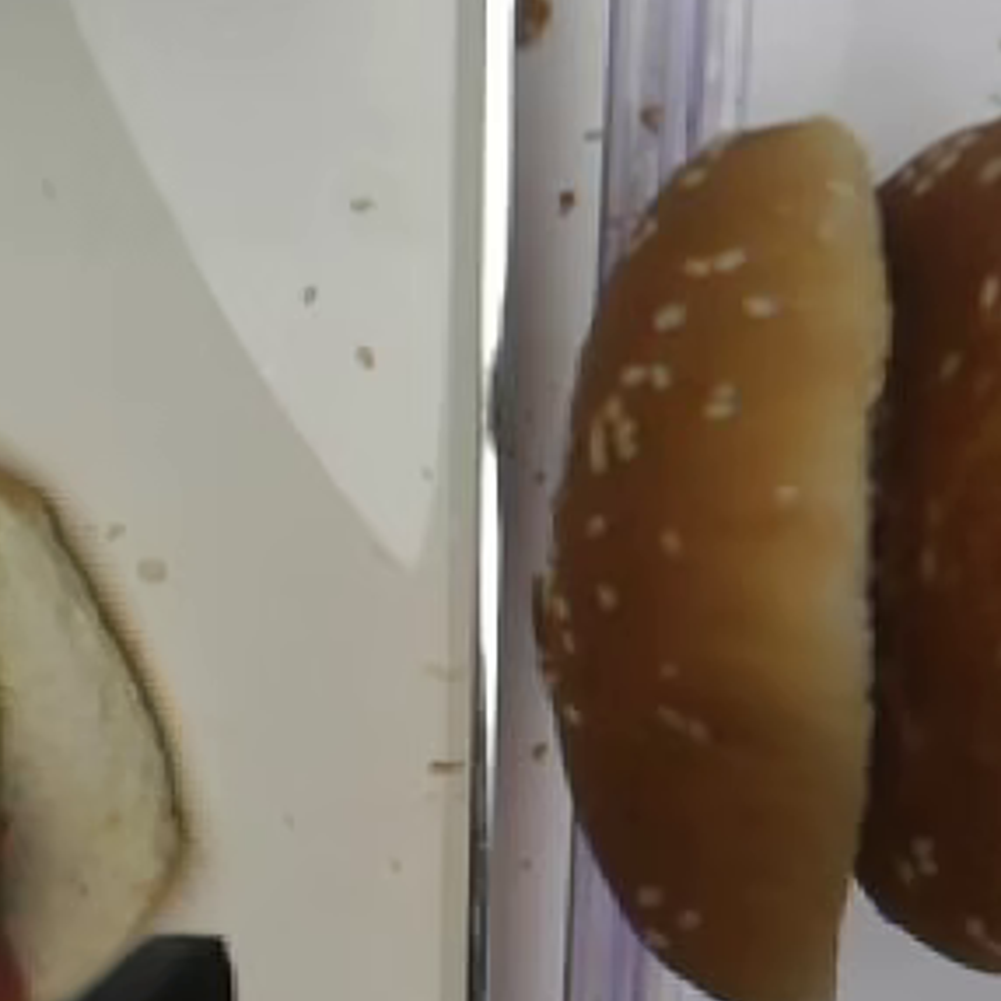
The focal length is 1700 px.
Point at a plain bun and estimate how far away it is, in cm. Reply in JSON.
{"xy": [705, 617], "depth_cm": 14.4}
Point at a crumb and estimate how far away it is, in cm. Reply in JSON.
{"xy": [533, 8], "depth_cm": 22.2}
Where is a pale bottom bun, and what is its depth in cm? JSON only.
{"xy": [89, 803], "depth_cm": 24.4}
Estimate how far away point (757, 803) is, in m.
0.149
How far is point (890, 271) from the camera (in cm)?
17.1
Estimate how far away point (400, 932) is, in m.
0.261
